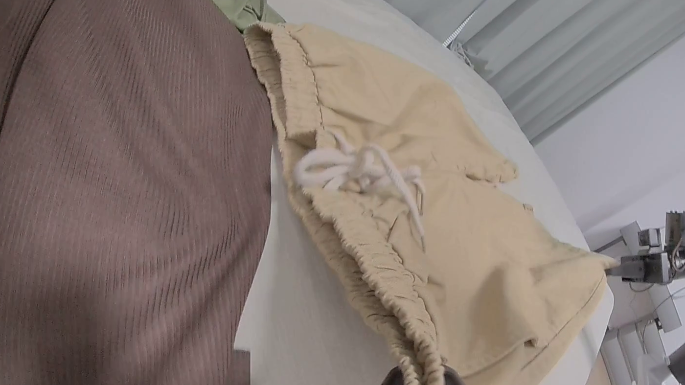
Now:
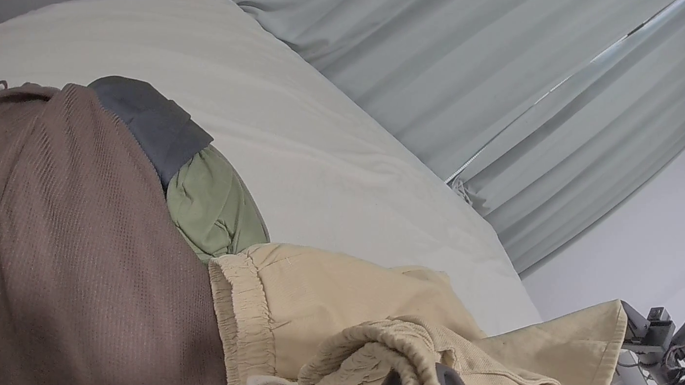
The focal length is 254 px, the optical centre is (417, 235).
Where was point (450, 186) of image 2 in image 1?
[449, 48]
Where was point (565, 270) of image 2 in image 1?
[573, 138]
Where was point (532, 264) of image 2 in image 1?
[539, 134]
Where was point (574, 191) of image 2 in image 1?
[581, 54]
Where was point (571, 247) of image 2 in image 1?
[578, 115]
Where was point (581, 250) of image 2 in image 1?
[589, 118]
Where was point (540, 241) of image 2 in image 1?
[547, 108]
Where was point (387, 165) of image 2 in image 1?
[382, 16]
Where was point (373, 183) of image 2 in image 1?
[372, 24]
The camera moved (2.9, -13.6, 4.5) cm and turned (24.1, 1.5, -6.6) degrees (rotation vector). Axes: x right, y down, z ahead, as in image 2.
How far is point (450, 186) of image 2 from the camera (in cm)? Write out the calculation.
Same point in image 1: (449, 48)
Lens distortion: too large to triangulate
Estimated depth ≈ 148.0 cm
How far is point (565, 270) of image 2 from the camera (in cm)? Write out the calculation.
Same point in image 1: (573, 138)
Lens distortion: too large to triangulate
Estimated depth ≈ 201.9 cm
